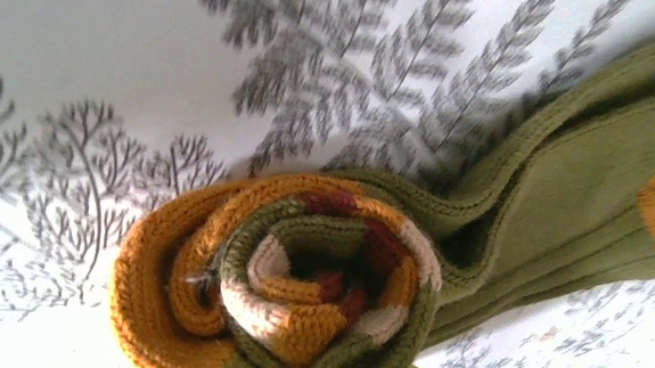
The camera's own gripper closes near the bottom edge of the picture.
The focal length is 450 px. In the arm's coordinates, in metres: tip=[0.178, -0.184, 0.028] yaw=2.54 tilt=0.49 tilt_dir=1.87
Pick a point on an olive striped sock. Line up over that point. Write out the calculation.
Olive striped sock: pixel (301, 301)
Spot straight below the gripper: (269, 289)
Error right in the picture: about -0.003 m
Error up in the picture: about 0.031 m (measured parallel to the ground, though from here the point appears below the landing spot)
Picture right, in the arm's axes = (cos(yaw), sin(yaw)) = (cos(2.54), sin(2.54)) = (-0.824, 0.566)
Picture up, in the arm's axes = (-sin(yaw), cos(yaw)) = (-0.566, -0.824)
Move = error right * picture right + error up * picture up = -0.003 * (-0.824, 0.566) + 0.031 * (-0.566, -0.824) = (-0.015, -0.027) m
Goal = tip + move = (0.178, -0.184) + (-0.015, -0.027) = (0.163, -0.211) m
Distance to move = sqrt((-0.015)^2 + (-0.027)^2) = 0.031 m
Lined up to begin with (within 0.02 m)? 0.031 >= 0.02, so no
